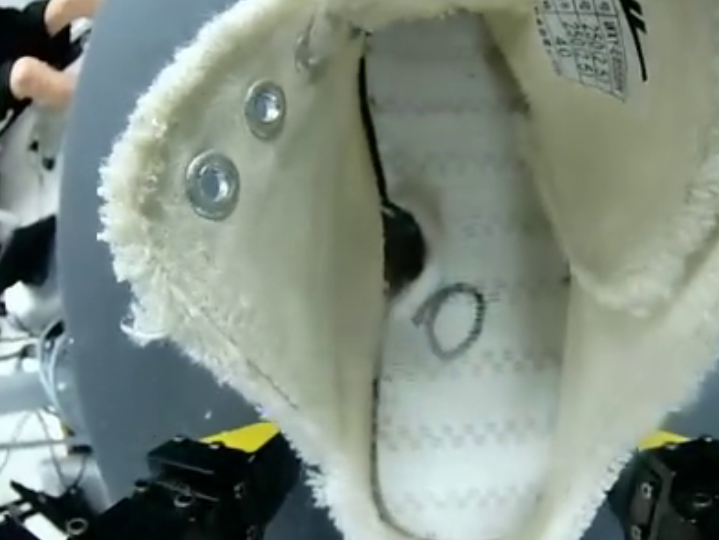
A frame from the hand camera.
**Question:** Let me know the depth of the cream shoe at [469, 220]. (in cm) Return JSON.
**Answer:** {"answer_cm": 13.2}

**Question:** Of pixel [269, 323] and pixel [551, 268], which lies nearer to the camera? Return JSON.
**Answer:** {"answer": "pixel [269, 323]"}

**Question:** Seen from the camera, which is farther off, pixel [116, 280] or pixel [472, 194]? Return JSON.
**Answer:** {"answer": "pixel [116, 280]"}

